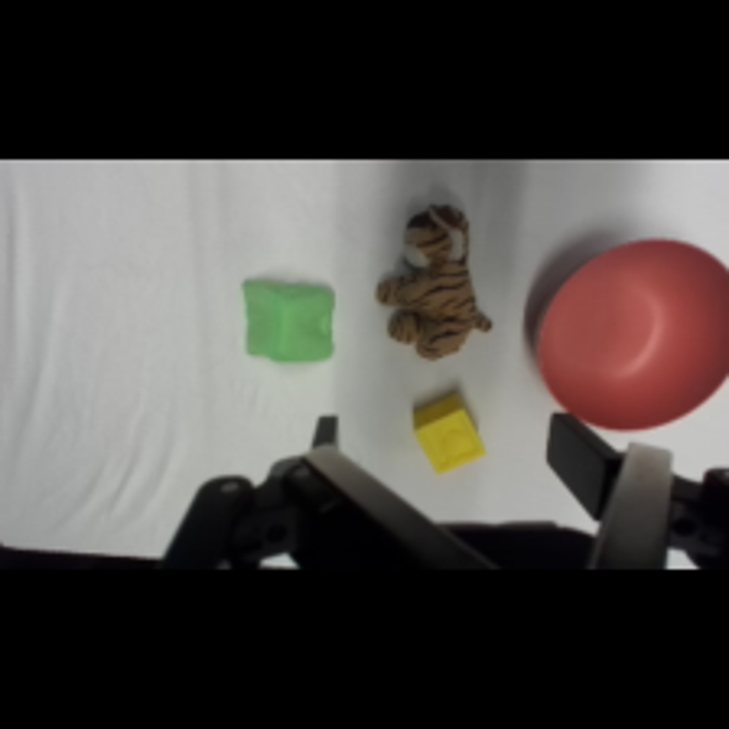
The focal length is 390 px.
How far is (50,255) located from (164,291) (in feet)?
0.43

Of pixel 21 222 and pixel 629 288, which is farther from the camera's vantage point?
pixel 21 222

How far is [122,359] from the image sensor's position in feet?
1.50

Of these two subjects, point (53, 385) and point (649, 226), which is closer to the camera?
point (649, 226)

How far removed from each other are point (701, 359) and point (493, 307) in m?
0.19

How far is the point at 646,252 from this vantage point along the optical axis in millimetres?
347

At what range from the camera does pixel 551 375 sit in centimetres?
38.7

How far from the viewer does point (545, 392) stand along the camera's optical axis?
16.85 inches

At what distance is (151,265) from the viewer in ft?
1.40

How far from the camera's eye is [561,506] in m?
0.46

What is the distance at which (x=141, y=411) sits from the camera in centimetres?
47.5

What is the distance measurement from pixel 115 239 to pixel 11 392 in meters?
0.24

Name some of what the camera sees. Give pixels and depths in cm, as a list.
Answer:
- green triangle (288, 320): 38.4 cm
- yellow block (447, 434): 39.6 cm
- small striped toy tiger (434, 291): 35.1 cm

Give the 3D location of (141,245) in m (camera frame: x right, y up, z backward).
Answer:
(-0.240, 0.133, -0.421)

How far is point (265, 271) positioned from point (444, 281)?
19.1cm

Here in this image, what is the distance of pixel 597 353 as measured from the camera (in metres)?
0.41

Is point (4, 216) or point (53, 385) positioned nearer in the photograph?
point (4, 216)

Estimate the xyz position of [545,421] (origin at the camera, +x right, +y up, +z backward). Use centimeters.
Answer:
(19.8, -5.8, -43.6)
